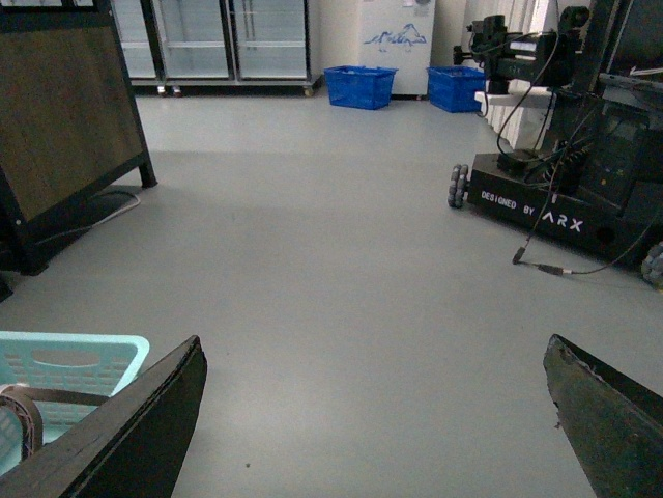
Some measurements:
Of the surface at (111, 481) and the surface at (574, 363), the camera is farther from the surface at (574, 363).
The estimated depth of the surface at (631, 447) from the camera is 7.4 centimeters.
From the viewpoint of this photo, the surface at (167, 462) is 8.2 centimeters away.
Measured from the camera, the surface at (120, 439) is 6.8 centimeters away.
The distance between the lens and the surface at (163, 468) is 8.0 centimeters.
